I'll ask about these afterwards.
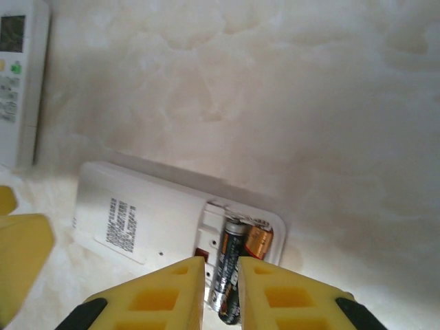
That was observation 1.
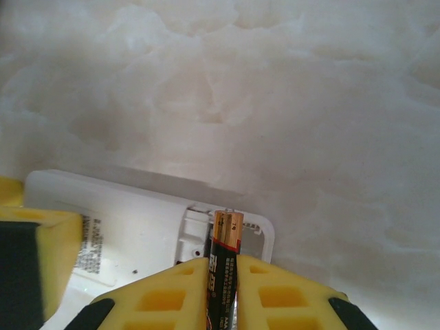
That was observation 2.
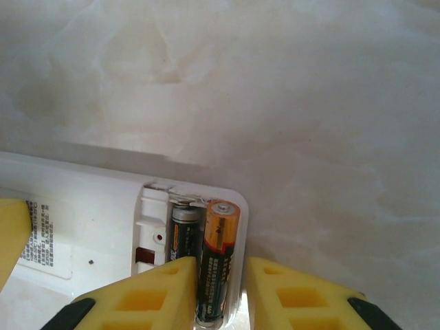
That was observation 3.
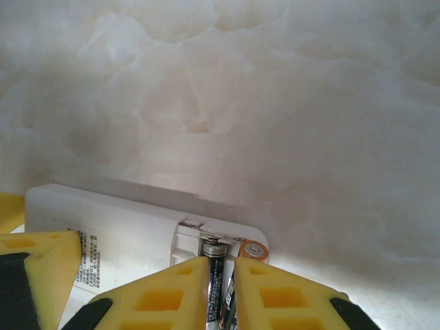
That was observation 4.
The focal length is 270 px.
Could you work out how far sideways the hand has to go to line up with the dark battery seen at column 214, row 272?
left 0.1 in
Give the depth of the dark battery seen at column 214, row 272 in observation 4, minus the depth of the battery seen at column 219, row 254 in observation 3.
0.8 in
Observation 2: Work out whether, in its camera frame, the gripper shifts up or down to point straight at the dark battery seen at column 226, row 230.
up
